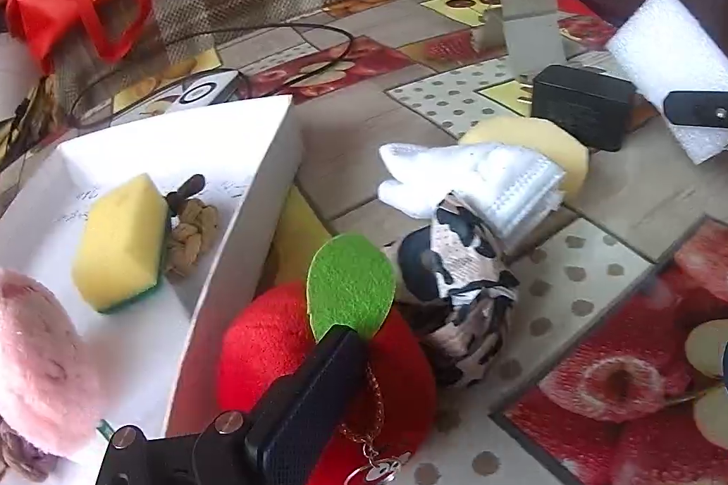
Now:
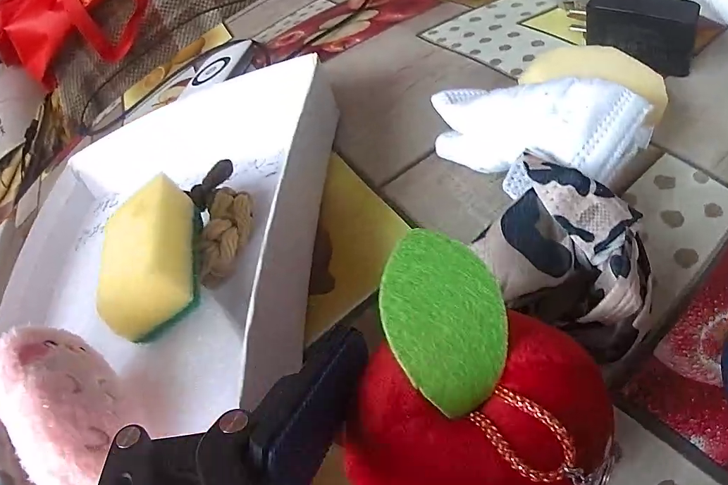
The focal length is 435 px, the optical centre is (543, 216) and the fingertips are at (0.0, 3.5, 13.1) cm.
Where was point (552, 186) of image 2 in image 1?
[444, 228]
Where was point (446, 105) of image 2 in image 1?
[391, 156]
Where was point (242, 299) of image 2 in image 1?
[195, 293]
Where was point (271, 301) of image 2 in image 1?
[219, 298]
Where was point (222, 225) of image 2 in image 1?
[189, 229]
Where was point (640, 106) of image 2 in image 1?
[553, 173]
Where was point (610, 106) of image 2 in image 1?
[524, 170]
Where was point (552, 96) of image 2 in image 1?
[475, 157]
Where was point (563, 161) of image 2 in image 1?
[477, 209]
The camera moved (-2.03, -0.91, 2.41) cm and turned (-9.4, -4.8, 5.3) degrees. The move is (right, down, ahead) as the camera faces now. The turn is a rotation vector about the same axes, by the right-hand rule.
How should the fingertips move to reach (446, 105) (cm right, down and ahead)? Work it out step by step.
Match in image 1: (391, 156)
Lens distortion: too large to triangulate
Estimated depth ≈ 17.3 cm
Right of the camera ≈ -4.0 cm
Down from the camera ≈ -4.6 cm
From the fingertips = (right, down, depth) − fingertips = (-4.0, -4.6, 17.3) − (0.0, 3.5, 13.1) = (-4.0, -8.1, 4.2) cm
Between the fingers? no
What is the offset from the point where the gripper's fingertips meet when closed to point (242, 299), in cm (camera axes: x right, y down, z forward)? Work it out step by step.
Match in image 1: (195, 293)
Lens distortion: too large to triangulate
Estimated depth ≈ 14.7 cm
Right of the camera ≈ -12.5 cm
Down from the camera ≈ 3.4 cm
From the fingertips = (right, down, depth) − fingertips = (-12.5, 3.4, 14.7) − (0.0, 3.5, 13.1) = (-12.5, -0.1, 1.6) cm
Between the fingers? no
